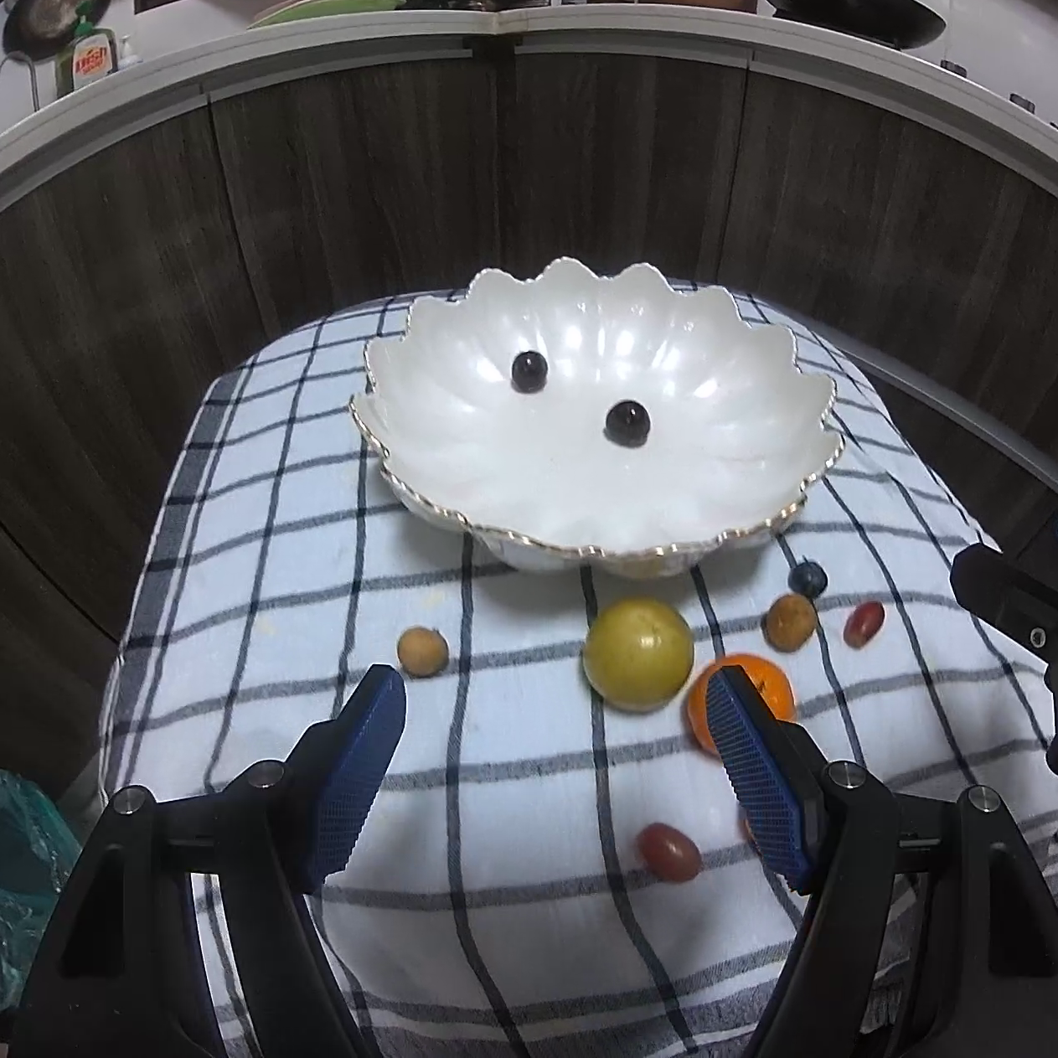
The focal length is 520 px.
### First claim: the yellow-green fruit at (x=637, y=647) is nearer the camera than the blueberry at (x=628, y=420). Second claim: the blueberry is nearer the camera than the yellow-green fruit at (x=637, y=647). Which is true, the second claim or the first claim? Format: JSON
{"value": "the first claim"}

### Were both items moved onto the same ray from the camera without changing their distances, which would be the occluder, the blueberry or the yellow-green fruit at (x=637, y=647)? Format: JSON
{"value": "the yellow-green fruit"}

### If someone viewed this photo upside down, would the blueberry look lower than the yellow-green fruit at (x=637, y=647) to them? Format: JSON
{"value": "yes"}

